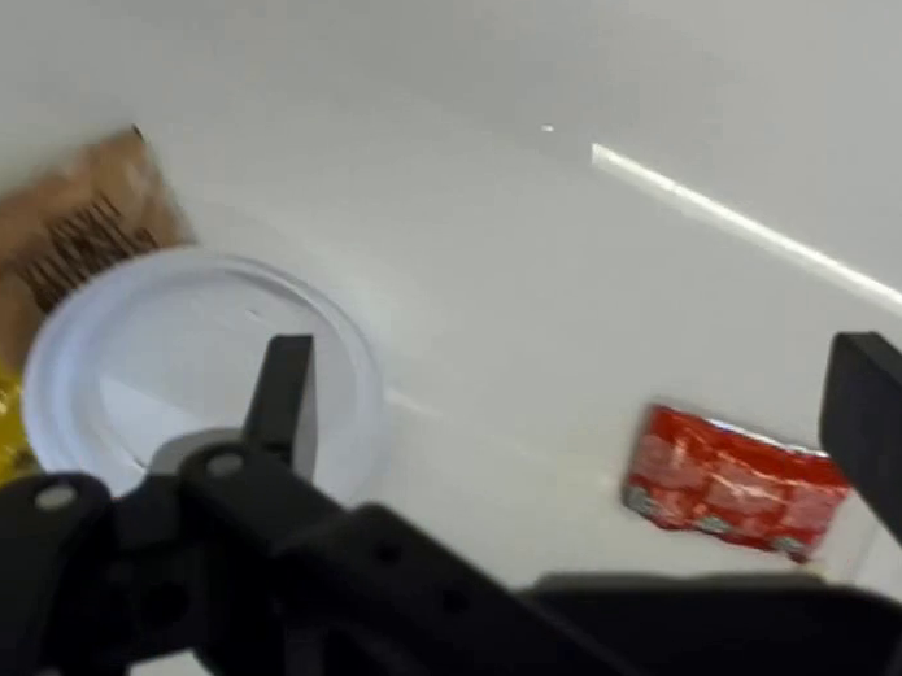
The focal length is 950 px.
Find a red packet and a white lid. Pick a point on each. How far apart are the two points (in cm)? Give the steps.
Red packet: at (722, 482), depth ≈ 27.1 cm
White lid: at (146, 358), depth ≈ 25.8 cm
Offset across the image ≈ 16.5 cm
Depth offset = 27.1 - 25.8 = 1.3 cm
Total distance = √(offset across the image² + depth offset²) = √(16.5² + 1.3²) = 16.6 cm
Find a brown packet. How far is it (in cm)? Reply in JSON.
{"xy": [94, 216], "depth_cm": 24.2}
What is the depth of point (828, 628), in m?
0.090
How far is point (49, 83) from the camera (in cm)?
24.2
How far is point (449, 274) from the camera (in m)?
0.260
